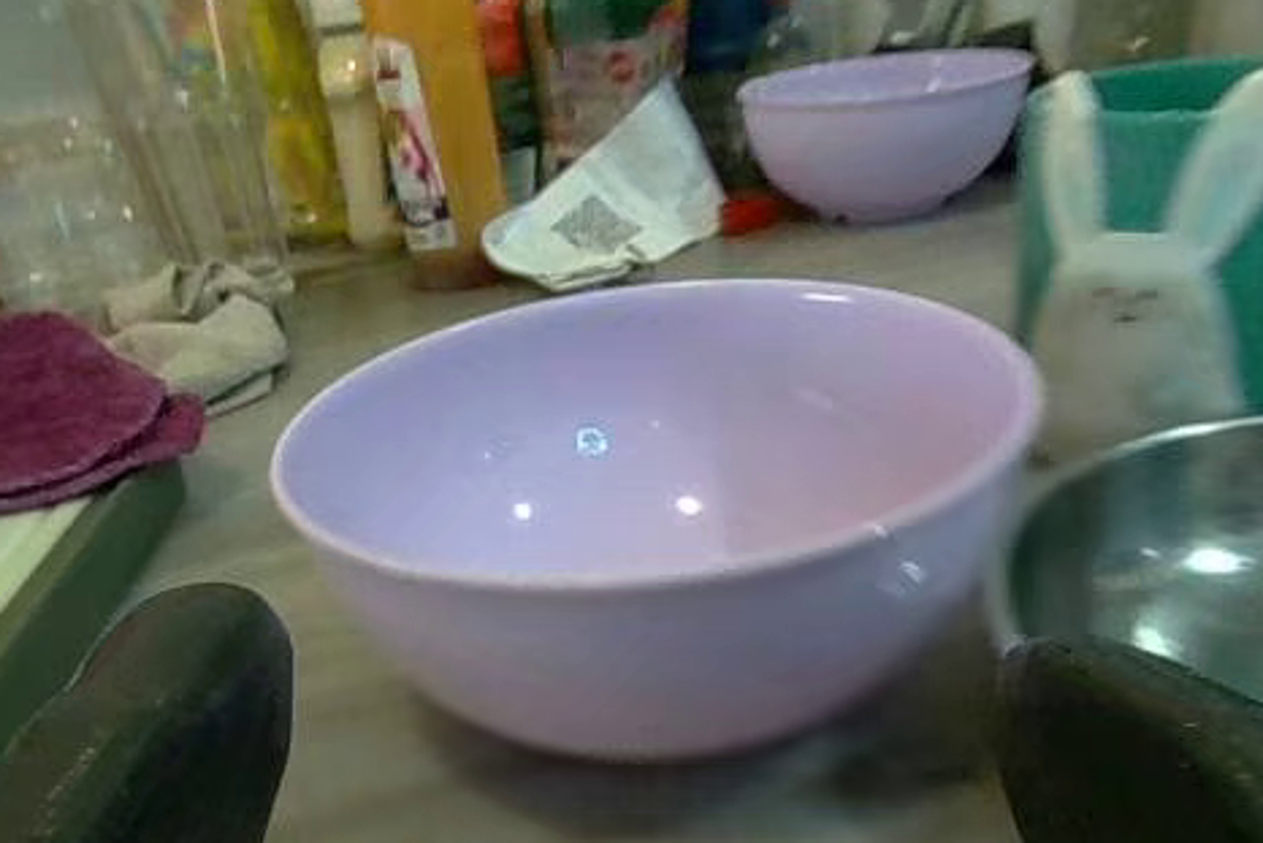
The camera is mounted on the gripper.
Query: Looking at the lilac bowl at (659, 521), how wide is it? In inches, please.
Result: My estimate is 4.4 inches.
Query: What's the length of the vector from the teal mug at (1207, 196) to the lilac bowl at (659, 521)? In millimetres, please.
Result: approx 136 millimetres
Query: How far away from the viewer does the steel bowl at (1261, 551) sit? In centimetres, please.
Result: The steel bowl at (1261, 551) sits about 23.3 centimetres away.
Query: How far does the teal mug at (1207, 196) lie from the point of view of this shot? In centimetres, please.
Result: Its depth is about 23.0 centimetres.
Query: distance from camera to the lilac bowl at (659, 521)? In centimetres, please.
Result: 26.8 centimetres, roughly.
